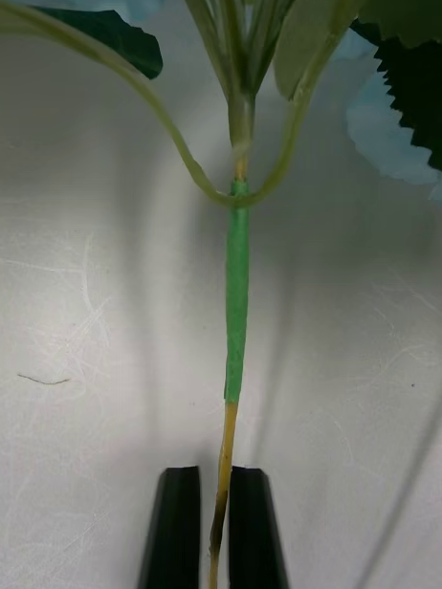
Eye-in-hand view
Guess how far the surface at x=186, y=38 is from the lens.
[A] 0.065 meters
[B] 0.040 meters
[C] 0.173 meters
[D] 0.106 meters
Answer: [D] 0.106 meters
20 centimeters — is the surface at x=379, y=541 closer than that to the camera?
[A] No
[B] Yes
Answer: [B] Yes
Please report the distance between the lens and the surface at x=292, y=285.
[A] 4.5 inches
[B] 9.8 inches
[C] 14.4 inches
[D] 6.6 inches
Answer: [A] 4.5 inches
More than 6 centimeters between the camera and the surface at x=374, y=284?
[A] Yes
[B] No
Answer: [A] Yes
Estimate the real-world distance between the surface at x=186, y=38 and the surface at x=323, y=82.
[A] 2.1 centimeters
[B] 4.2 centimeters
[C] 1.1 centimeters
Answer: [B] 4.2 centimeters
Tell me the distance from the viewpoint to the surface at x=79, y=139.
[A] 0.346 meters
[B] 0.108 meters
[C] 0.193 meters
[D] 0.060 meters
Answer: [B] 0.108 meters
